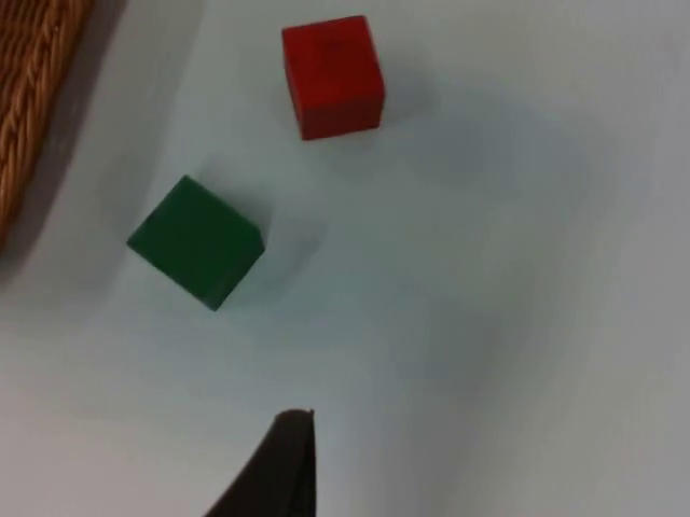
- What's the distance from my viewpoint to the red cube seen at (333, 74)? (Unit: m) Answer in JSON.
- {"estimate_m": 0.366}
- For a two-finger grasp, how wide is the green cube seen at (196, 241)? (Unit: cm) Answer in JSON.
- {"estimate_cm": 6.2}
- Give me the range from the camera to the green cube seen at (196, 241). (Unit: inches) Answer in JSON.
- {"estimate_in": 13.6}
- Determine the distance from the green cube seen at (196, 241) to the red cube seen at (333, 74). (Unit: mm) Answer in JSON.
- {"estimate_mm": 120}
